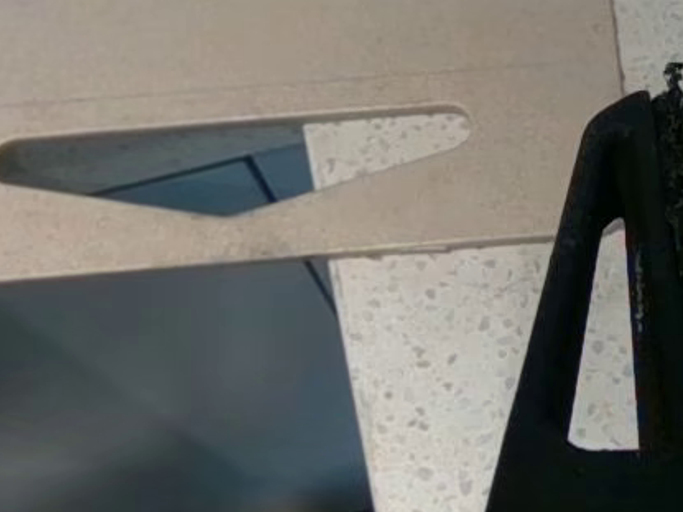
Query: Camera-to-spot at pixel 463,163 range (centimeters)?
Result: The spot at pixel 463,163 lies at roughly 32.6 centimeters from the camera.
Query: please estimate depth for the spot at pixel 451,251
(in centimeters)
Result: The photo places the spot at pixel 451,251 at a depth of 32.1 centimeters.
Query: What's the distance to the spot at pixel 423,23 from the camera position (centimeters)?
Result: Measured from the camera, the spot at pixel 423,23 is 34.7 centimeters away.
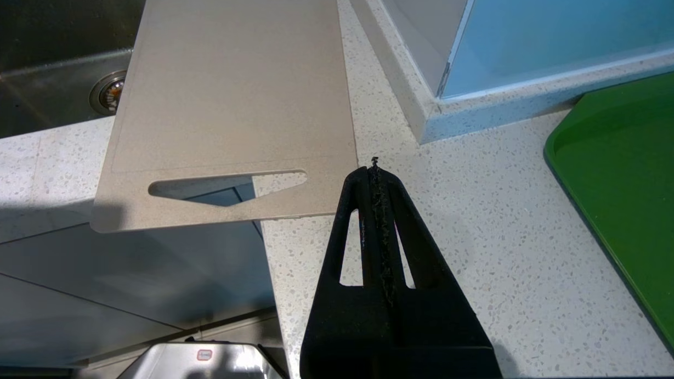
Query: Camera-to-spot at pixel 60,261 range (centimeters)?
Result: The spot at pixel 60,261 lies at roughly 42.0 centimeters from the camera.
Query: please estimate depth for the spot at pixel 259,322
(in centimeters)
Result: The photo places the spot at pixel 259,322 at a depth of 103.3 centimeters.
Query: What's the distance to the spot at pixel 193,288 from the camera position (centimeters)?
Result: Measured from the camera, the spot at pixel 193,288 is 64.2 centimeters away.
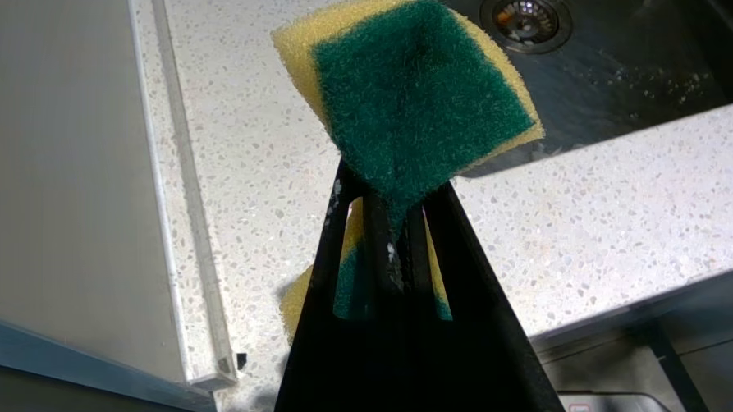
Query: Camera-to-spot at pixel 129,19 range (centimeters)?
Result: The spot at pixel 129,19 lies at roughly 28.9 centimeters from the camera.
Query: please estimate depth for the spot at pixel 191,89
(in centimeters)
Result: The photo places the spot at pixel 191,89 at a depth of 34.0 centimeters.
Query: What's the distance to the spot at pixel 225,78 from the camera position (centimeters)?
Result: Measured from the camera, the spot at pixel 225,78 is 34.7 centimeters away.
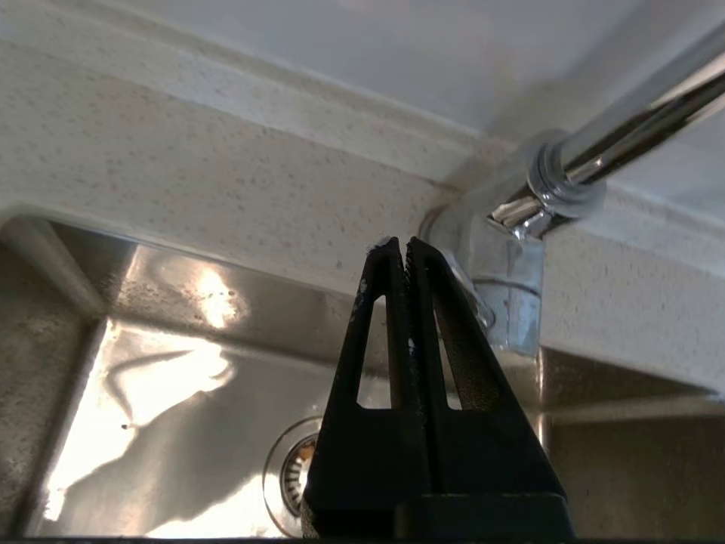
Query: Camera-to-spot at pixel 625,282 range (centimeters)?
Result: The spot at pixel 625,282 lies at roughly 37.4 centimeters from the camera.
Query: please estimate depth for the spot at pixel 297,276
(in centimeters)
Result: The photo places the spot at pixel 297,276 at a depth of 29.8 centimeters.
Query: What's the distance to the spot at pixel 137,185 from the camera position (centimeters)?
Result: Measured from the camera, the spot at pixel 137,185 is 27.7 centimeters away.
